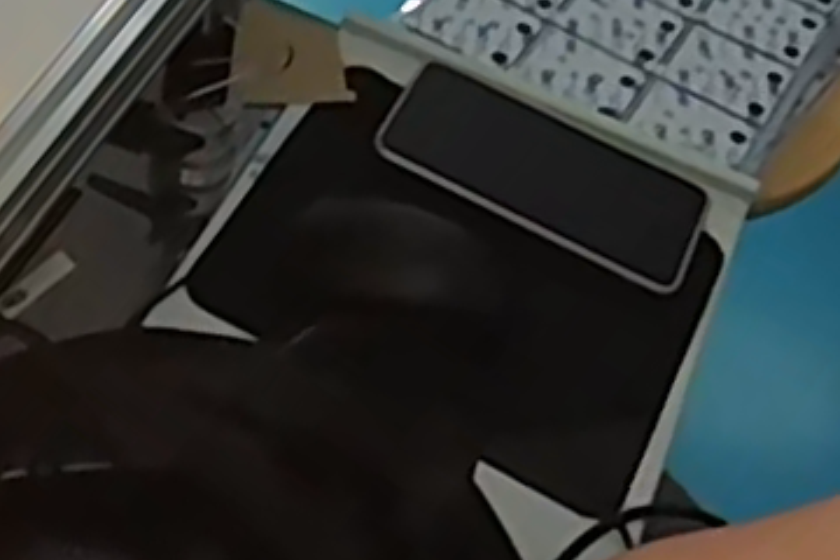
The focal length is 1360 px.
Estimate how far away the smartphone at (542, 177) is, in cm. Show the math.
Opposite edges: (397, 100), (694, 250)
True size across the line of sight ≈ 16.5 cm
Apparent size = sqrt((694 - 397)^2 + (250 - 100)^2) = 333 px
Distance from the camera = focal length * true size / apparent size = 1360 * 16.5 / 333 = 67.4 cm
